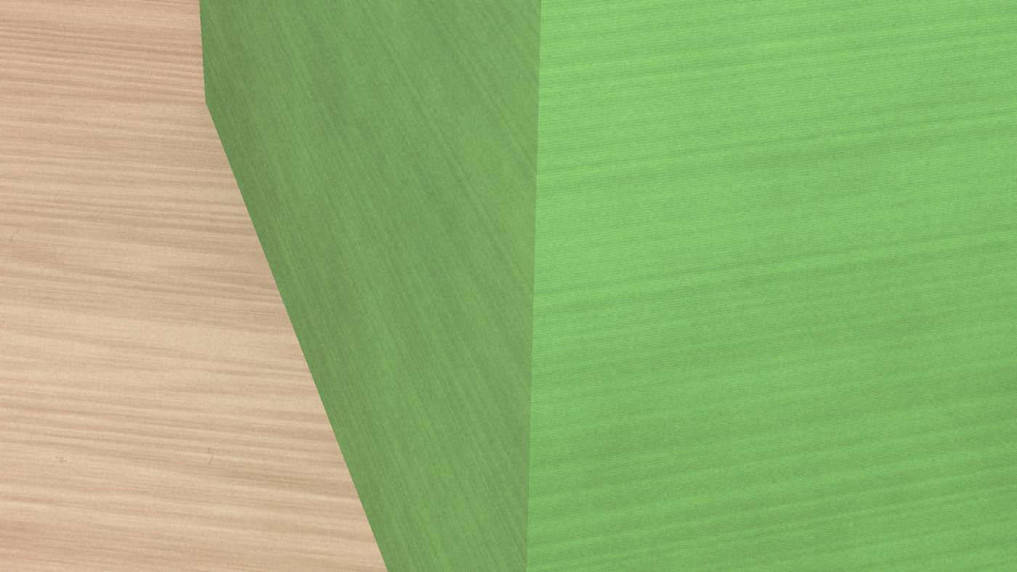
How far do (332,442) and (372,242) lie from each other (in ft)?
0.346

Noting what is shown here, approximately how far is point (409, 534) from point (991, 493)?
0.501 feet

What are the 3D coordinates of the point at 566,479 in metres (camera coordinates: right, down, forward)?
(0.011, 0.037, 0.433)

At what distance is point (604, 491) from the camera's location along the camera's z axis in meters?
0.437

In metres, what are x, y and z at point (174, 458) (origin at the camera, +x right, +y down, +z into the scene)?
(-0.093, 0.048, 0.630)

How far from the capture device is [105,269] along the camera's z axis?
2.349 feet

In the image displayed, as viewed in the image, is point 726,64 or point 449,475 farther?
point 449,475

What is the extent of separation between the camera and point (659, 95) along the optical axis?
394mm

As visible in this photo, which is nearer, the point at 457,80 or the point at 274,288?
the point at 457,80

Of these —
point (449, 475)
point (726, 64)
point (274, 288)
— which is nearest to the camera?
point (726, 64)

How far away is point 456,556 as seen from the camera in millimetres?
504

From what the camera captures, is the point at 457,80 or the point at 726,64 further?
the point at 457,80

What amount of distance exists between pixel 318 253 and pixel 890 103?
25.0 cm

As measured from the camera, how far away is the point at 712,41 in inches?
15.43

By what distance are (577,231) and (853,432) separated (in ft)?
0.266

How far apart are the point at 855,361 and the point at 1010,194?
0.143 feet

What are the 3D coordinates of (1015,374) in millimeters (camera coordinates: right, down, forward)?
(102, 18, 452)

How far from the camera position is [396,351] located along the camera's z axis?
21.20 inches

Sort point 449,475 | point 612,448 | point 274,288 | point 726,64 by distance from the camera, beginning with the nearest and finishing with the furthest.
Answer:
point 726,64 → point 612,448 → point 449,475 → point 274,288

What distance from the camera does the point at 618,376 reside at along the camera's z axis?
424mm

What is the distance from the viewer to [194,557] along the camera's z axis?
592mm

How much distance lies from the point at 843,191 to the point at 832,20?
3.6 centimetres

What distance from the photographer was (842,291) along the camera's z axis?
1.406 feet
